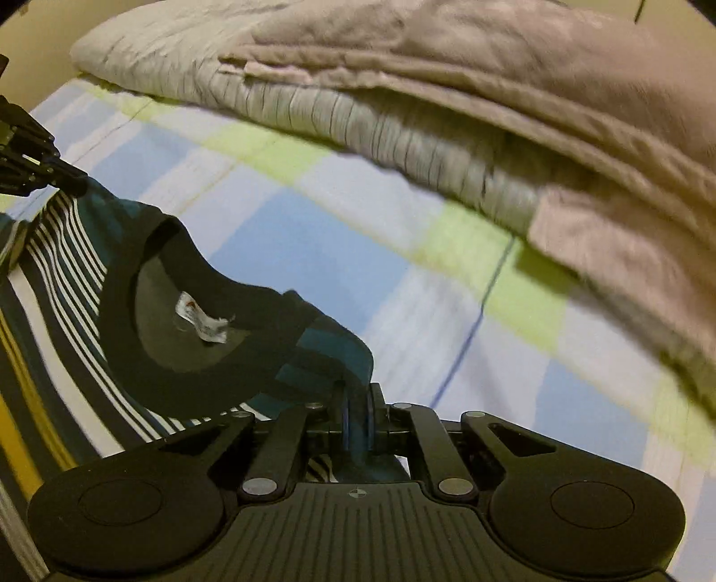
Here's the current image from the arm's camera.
point <288, 203> depth	28 cm
point <441, 214> camera depth	29 cm
closer to viewer point <452, 251> vs point <202, 63>	Point <452, 251>
spatial distance point <495, 66> to point <115, 403>	40 cm
point <115, 403> compared to point <242, 58>, nearer	Point <115, 403>
point <495, 66> depth	22 cm
